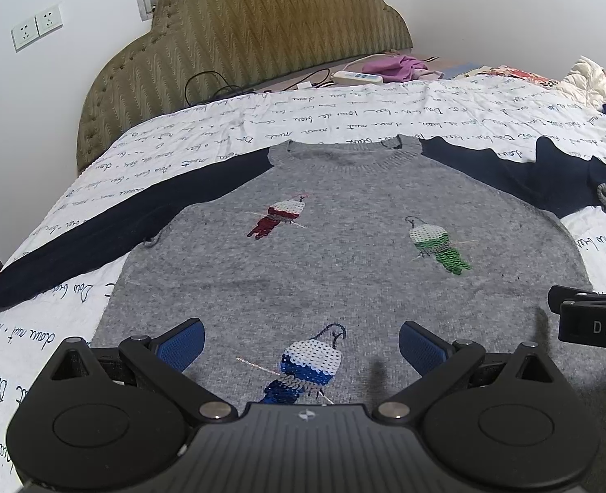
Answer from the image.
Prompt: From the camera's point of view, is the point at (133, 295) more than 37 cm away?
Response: no

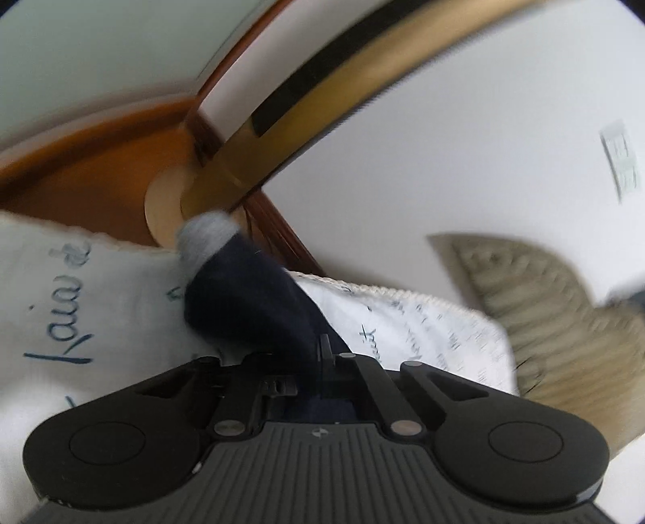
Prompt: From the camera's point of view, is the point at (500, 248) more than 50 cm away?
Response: yes

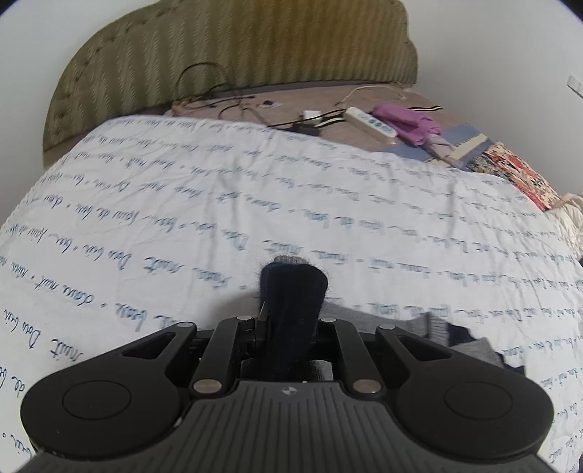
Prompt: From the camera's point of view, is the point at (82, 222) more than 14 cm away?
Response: yes

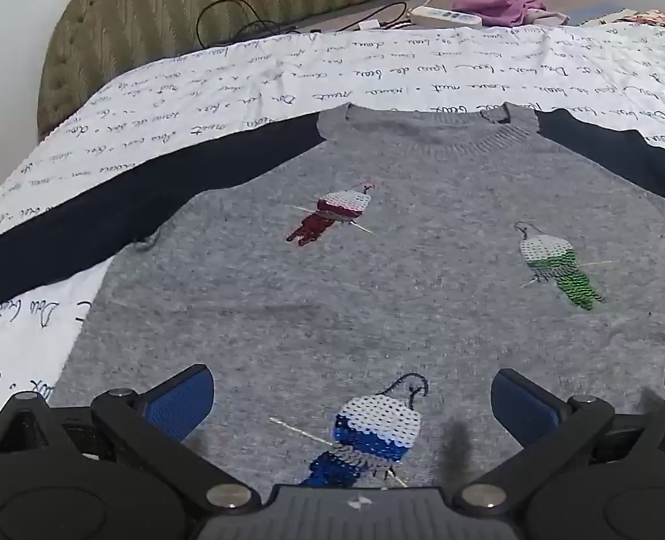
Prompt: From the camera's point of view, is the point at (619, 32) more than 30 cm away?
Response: yes

